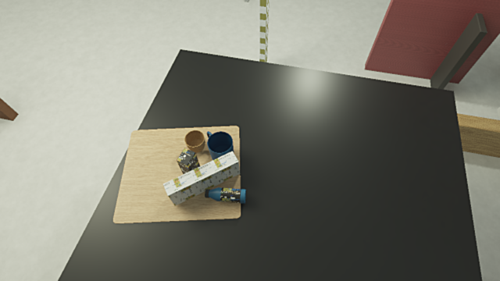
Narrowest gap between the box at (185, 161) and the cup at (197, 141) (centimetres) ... 4.8
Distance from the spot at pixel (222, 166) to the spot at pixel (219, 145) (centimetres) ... 17.0
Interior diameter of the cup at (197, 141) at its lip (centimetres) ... 7.4
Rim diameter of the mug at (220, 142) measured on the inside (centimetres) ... 9.1
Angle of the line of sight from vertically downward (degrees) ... 32
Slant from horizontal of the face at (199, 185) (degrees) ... 89
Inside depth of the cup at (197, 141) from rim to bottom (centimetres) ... 5.3
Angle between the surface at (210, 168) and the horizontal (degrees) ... 1
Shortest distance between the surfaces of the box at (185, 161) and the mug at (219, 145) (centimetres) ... 5.1
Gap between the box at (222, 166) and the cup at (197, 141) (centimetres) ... 10.6
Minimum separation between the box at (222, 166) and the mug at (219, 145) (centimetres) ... 0.9
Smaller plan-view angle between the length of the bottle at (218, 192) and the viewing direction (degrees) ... 83
